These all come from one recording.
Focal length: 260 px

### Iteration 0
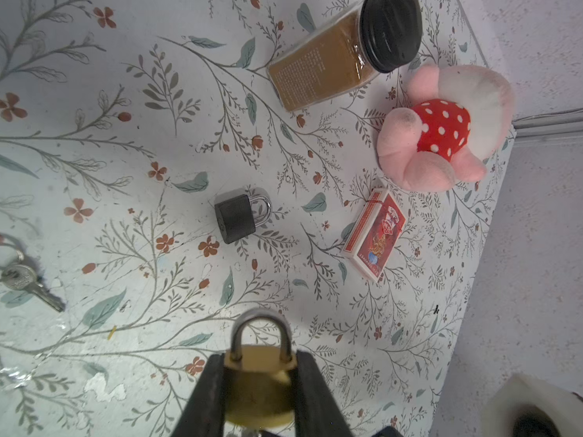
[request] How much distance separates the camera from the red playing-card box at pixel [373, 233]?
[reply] About 12.3 inches.
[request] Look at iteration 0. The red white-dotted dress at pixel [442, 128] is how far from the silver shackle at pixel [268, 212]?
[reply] About 8.1 inches.
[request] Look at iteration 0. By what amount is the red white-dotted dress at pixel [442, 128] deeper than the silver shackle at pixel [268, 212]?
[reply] About 2.4 inches.

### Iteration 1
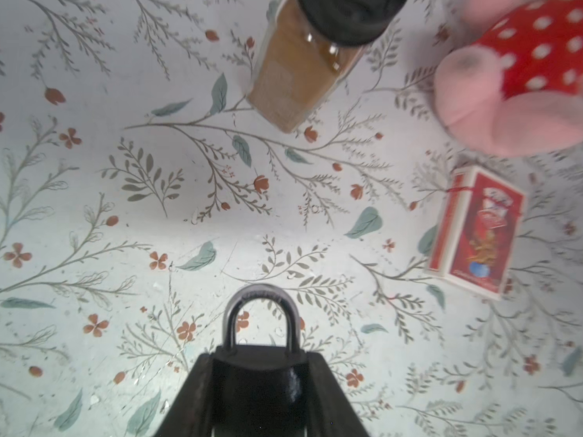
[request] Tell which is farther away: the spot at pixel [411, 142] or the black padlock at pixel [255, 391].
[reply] The spot at pixel [411, 142].
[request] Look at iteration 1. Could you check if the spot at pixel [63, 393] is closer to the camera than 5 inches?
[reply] No.
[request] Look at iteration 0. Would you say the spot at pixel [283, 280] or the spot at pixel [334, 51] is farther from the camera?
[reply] The spot at pixel [283, 280].
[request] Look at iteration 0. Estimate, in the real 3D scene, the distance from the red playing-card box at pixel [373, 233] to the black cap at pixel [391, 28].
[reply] About 7.8 inches.
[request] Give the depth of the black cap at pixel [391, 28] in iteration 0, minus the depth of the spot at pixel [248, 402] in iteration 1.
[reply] 3.1 inches.
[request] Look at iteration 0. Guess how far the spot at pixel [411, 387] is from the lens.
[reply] About 18.0 inches.
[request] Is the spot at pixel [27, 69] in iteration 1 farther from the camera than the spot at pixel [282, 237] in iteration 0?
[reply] No.
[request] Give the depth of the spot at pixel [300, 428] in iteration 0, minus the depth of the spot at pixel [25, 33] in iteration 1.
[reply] -3.2 inches.
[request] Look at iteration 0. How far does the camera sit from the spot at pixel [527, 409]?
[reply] About 4.2 inches.
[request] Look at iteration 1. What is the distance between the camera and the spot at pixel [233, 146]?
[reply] About 7.3 inches.
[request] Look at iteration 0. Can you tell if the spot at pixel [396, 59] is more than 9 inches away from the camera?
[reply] No.
